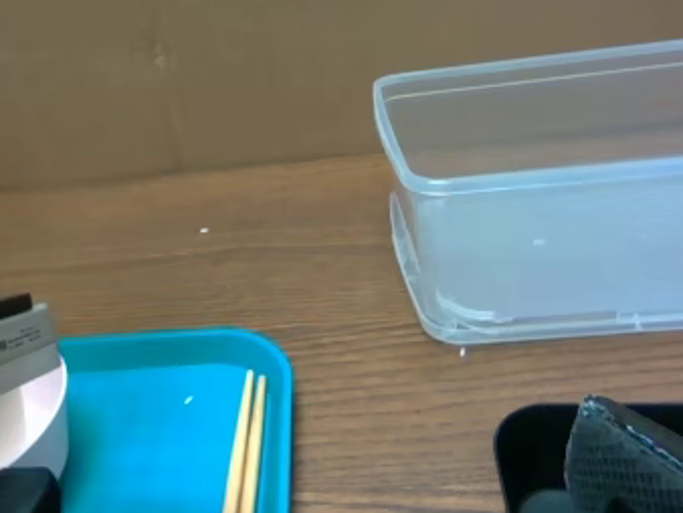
Question: Should you shift left or right to be lined up with the teal tray at <158, 382>?
[A] right
[B] left
Answer: [B]

Question: How much reach is still needed along the approach axis to get level with the teal tray at <158, 382>?
[A] 0.224 meters
[B] 0.400 meters
Answer: [A]

